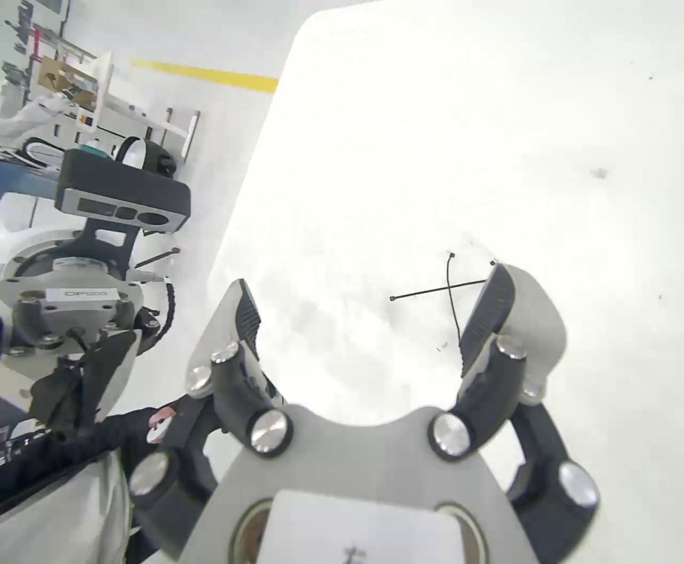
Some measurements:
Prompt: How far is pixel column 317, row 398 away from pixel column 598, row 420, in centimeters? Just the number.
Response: 29.4

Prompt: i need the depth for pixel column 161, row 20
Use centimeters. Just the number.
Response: 299.9

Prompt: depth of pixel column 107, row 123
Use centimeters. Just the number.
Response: 243.1

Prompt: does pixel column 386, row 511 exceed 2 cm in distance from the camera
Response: yes

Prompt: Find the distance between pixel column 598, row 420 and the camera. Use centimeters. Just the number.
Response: 18.5

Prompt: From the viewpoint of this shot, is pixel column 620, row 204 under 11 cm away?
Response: no

